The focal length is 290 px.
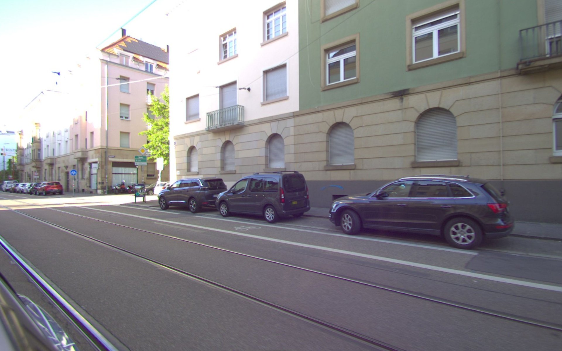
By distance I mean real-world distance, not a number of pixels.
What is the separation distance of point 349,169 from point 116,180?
30537 mm

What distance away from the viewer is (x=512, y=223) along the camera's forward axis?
6129 mm

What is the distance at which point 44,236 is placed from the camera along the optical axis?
7.81 meters

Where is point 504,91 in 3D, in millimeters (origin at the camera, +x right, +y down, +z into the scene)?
(7256, -2575, 9298)

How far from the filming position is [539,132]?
8741mm

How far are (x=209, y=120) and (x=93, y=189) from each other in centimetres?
2406

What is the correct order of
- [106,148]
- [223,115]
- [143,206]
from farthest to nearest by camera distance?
[106,148]
[223,115]
[143,206]

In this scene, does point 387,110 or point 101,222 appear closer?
point 101,222

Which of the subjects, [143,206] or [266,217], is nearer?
[266,217]

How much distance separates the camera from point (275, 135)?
16.0m

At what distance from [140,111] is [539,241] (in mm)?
38275

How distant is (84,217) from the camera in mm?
11853

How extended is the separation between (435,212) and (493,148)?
4507 mm

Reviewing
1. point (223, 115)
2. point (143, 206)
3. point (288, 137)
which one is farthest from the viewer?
point (223, 115)

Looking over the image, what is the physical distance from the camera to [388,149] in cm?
1170

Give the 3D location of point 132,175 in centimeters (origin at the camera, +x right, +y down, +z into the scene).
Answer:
(-1757, 10, 3552)

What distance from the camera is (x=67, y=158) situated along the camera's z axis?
41.1 m

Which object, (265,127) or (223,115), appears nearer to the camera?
(265,127)

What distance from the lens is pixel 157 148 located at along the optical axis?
31650mm

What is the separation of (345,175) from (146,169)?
1209 inches

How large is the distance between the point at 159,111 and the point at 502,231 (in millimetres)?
32379

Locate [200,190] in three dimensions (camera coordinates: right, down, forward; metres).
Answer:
(-3.56, 0.72, 13.60)

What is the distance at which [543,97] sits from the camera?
8.68 m
